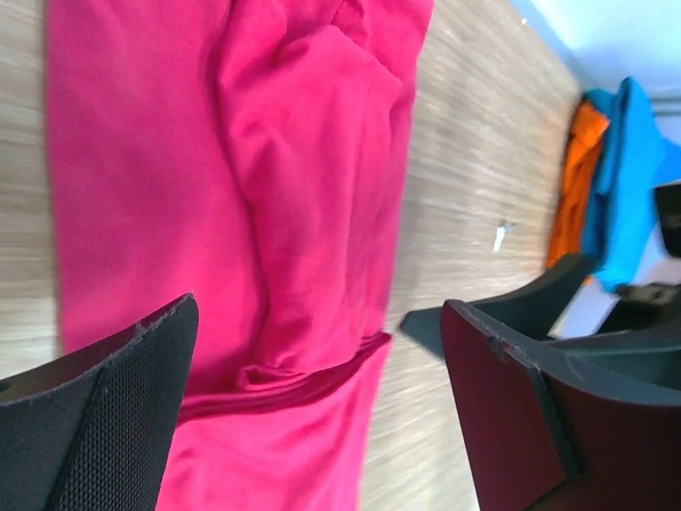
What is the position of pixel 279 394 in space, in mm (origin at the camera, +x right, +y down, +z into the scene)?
(-29, 67, 216)

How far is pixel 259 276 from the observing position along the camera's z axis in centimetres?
21.0

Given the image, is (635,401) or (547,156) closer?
(635,401)

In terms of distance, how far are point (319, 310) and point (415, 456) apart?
24.0 centimetres

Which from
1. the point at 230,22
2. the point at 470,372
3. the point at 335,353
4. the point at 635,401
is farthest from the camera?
the point at 335,353

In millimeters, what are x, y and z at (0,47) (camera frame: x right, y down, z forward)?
(-101, -62, 130)

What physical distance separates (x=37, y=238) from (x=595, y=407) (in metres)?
0.162

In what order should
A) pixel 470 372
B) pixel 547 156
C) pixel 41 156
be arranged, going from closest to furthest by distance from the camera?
pixel 470 372
pixel 41 156
pixel 547 156

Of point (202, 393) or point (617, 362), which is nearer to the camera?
point (617, 362)

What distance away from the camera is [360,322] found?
0.237 metres

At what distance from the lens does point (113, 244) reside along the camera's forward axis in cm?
16.1

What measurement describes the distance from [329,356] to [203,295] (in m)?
0.065

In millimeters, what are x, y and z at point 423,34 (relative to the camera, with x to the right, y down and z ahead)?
(47, -124, 250)

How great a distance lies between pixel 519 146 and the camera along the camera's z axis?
422 millimetres

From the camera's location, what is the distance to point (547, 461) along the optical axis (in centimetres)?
8.1

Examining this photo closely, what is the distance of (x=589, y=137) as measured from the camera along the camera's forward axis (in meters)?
0.500

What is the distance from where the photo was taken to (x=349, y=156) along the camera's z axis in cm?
20.9

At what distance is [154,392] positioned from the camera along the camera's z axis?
0.110 meters

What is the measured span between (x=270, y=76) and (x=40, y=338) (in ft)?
0.430

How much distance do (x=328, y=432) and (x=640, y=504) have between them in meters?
0.196

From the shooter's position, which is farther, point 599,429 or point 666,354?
point 666,354

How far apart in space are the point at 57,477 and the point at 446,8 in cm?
32.0

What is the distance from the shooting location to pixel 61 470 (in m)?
0.071
